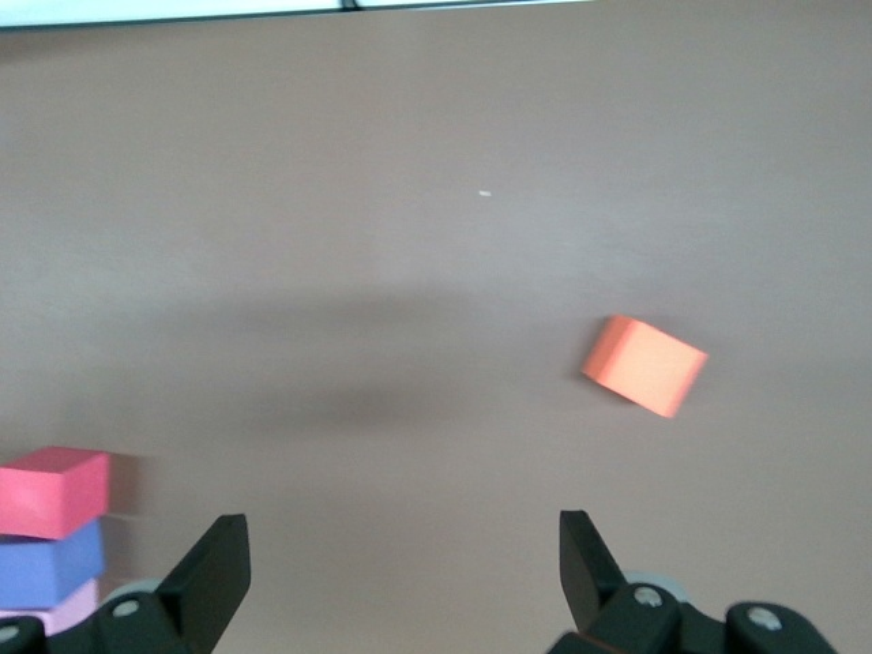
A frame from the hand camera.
The distance between the lens and the purple block @ (79, 605) is 0.503 metres.
The estimated width of the orange cube is 0.058 metres.
Seen from the camera, the orange cube lies at a depth of 0.420 metres.
The real-world length of the orange cube comes to approximately 0.084 metres.
The vector from the purple block @ (79, 605) to the orange cube @ (641, 361) has a length of 0.567 metres.
